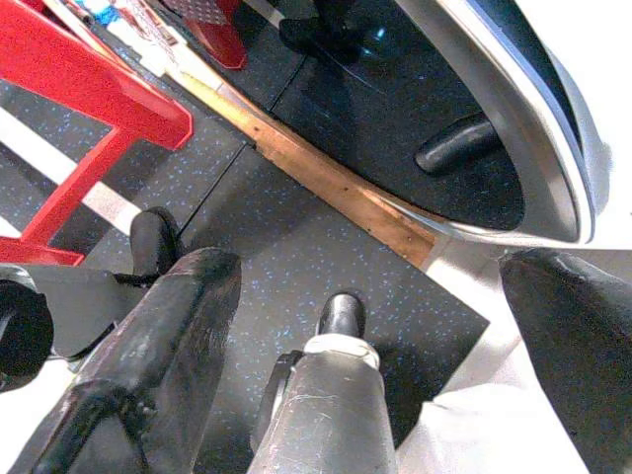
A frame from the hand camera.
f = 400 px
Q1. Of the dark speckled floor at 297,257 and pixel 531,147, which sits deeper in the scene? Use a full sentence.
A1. Between pixel 531,147 and the dark speckled floor at 297,257, the one that lies farther from the camera is the dark speckled floor at 297,257.

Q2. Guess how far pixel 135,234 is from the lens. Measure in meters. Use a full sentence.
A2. The distance from the camera to pixel 135,234 is 0.620 meters.

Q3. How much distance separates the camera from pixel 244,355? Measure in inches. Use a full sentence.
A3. The distance from the camera to pixel 244,355 is 25.2 inches.

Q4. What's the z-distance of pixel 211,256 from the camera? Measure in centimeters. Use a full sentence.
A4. Along the camera's viewing axis, pixel 211,256 is 8.7 centimeters out.

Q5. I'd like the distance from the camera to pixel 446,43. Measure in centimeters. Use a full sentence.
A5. Pixel 446,43 has a depth from the camera of 14.5 centimeters.

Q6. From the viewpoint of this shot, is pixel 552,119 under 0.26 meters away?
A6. Yes

